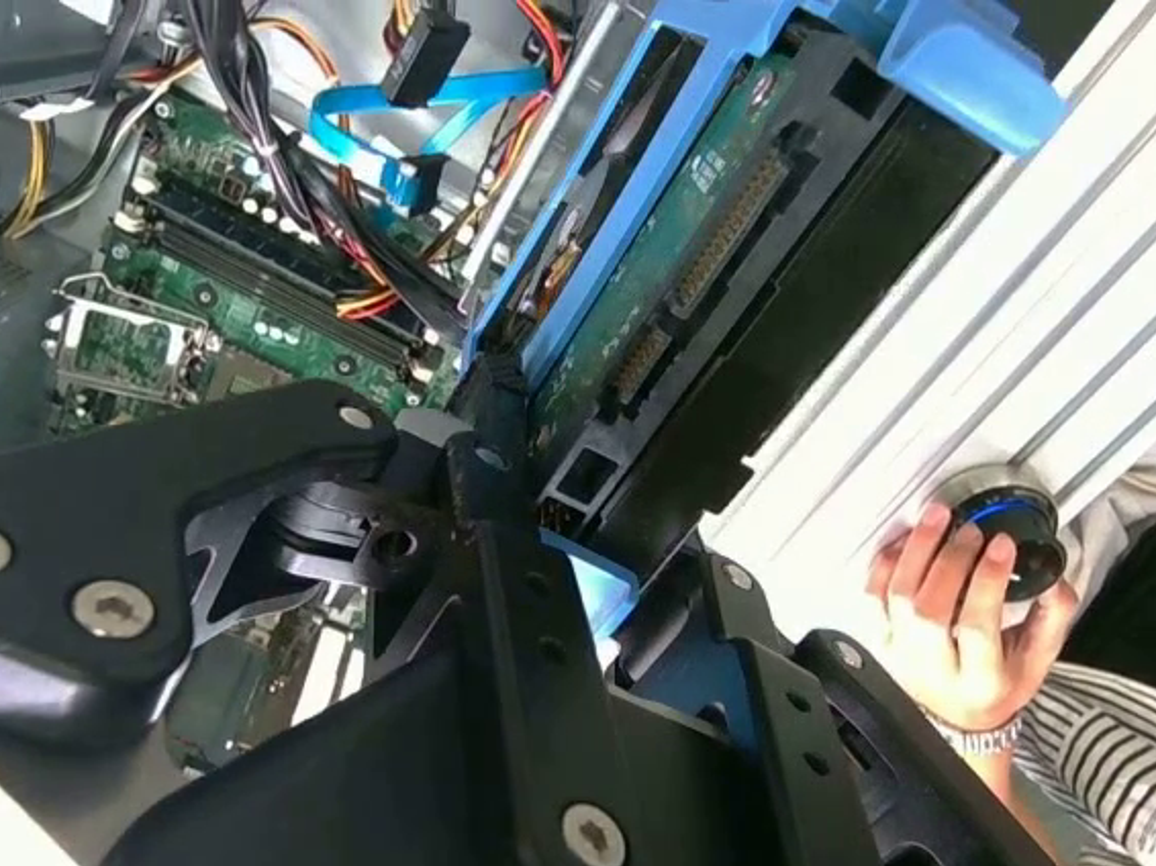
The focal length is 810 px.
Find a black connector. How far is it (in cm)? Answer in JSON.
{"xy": [438, 39], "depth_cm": 19.5}
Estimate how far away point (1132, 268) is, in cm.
39.7
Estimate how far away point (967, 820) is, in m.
0.09
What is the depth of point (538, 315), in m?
0.16
